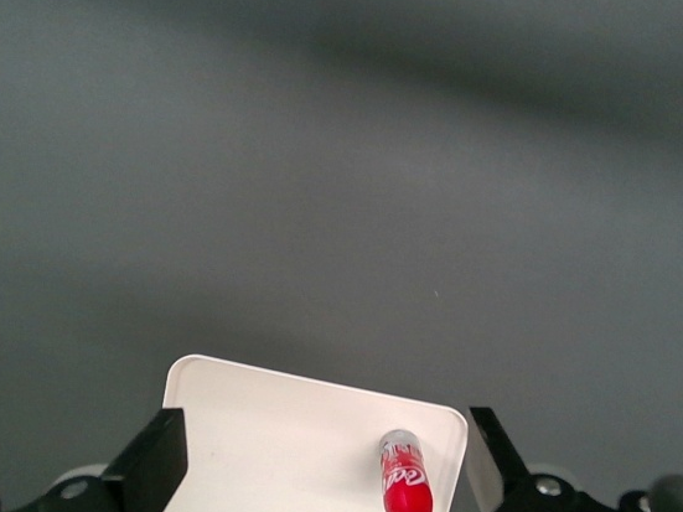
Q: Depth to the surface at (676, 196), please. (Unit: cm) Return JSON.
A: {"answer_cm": 56.7}
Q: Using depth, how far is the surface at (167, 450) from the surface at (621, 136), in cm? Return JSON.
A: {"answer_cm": 60.6}
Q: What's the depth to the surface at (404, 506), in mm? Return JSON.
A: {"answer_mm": 456}
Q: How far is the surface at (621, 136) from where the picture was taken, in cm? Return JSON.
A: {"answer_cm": 55.9}
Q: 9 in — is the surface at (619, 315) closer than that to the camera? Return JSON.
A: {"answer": false}
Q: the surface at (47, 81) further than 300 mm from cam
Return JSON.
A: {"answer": true}
